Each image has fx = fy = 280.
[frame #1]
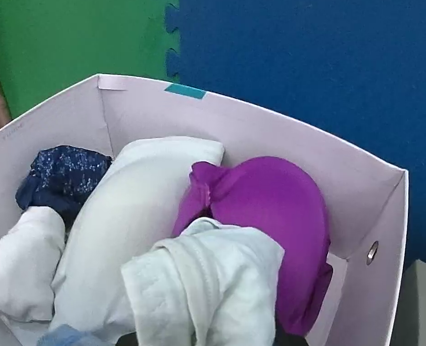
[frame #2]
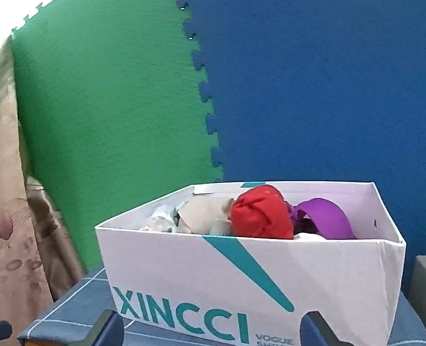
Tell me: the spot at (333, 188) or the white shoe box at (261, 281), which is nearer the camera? The closer one is the white shoe box at (261, 281).
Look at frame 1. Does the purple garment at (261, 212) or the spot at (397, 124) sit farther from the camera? Farther: the spot at (397, 124)
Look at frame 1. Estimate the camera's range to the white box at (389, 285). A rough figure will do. Close to 11 cm.
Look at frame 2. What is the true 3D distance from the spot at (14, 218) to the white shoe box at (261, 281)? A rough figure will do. They're about 73 cm apart.
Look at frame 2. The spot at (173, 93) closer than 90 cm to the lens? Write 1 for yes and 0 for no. 1
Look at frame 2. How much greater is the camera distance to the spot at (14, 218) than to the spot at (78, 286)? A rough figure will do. The spot at (14, 218) sits 26 cm further back.
